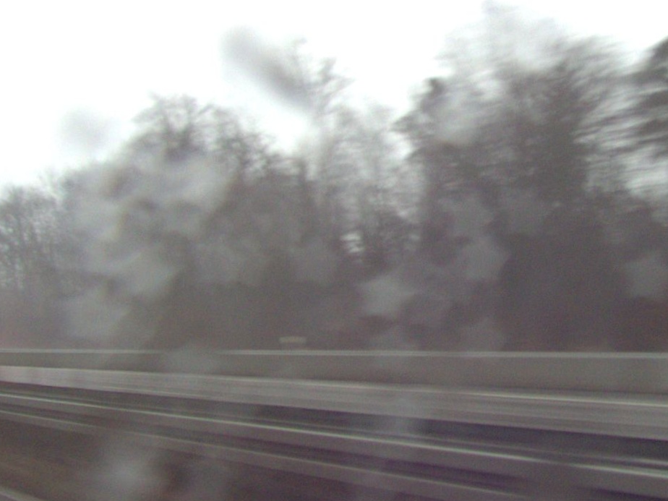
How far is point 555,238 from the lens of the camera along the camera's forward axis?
115ft

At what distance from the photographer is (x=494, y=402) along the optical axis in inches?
154

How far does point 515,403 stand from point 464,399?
15.7 inches

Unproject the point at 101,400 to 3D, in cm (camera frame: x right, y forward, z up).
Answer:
(-246, 808, -159)

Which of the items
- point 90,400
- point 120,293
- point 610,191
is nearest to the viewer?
point 90,400

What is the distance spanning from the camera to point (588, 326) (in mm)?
3565

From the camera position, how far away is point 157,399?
8045mm

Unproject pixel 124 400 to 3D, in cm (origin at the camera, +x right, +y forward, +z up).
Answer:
(-237, 861, -169)

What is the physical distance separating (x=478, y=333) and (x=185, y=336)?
58.8 meters

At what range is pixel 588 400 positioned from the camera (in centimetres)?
347

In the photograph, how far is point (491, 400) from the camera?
397 cm

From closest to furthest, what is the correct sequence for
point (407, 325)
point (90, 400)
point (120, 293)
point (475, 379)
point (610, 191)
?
point (475, 379) → point (407, 325) → point (90, 400) → point (610, 191) → point (120, 293)

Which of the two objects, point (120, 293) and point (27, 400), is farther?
point (120, 293)

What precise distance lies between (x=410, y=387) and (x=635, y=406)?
147 cm

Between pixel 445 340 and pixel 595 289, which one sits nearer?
pixel 595 289

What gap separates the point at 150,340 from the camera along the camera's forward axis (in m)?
69.9

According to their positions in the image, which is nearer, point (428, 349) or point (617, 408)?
point (617, 408)

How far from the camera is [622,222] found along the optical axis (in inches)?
1412

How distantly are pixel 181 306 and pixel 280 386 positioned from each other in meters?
59.6

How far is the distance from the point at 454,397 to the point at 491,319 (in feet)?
1.68

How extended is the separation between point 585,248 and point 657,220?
4206mm

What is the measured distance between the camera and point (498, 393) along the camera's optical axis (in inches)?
154

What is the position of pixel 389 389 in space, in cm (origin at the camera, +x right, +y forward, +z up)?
(37, 464, -88)
